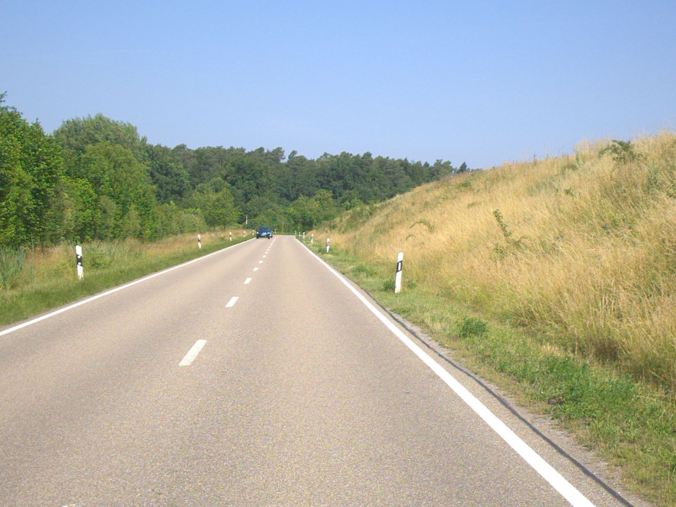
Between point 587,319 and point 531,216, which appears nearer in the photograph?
point 587,319

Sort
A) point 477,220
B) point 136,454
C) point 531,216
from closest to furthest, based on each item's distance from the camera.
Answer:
point 136,454 → point 531,216 → point 477,220

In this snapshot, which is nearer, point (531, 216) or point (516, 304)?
point (516, 304)

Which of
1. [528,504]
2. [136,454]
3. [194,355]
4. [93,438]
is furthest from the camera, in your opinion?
[194,355]

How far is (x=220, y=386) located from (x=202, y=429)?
3.08 m

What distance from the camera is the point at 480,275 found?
32.3m

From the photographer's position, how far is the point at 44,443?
10.3 m

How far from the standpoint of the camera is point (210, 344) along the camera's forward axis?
18.8 m

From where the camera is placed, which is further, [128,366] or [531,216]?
[531,216]

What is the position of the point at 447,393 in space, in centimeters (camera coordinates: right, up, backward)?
(102, -131, -1380)

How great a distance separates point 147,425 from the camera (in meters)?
11.3

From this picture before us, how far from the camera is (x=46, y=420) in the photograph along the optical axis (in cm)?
1155

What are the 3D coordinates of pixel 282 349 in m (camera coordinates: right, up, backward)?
(-0.70, -1.20, -18.42)

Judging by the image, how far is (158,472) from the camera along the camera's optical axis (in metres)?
9.23

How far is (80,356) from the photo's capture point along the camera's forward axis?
17.1 metres

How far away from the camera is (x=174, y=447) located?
1018cm

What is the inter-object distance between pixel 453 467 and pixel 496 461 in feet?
1.26

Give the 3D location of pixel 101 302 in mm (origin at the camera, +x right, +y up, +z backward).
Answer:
(-4463, -913, -27778)

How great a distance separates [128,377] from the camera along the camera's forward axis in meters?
14.8

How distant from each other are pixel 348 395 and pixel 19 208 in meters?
51.1

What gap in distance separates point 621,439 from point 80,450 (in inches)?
152

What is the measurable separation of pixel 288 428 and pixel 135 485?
105 inches

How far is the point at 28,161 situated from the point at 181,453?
54.4 meters
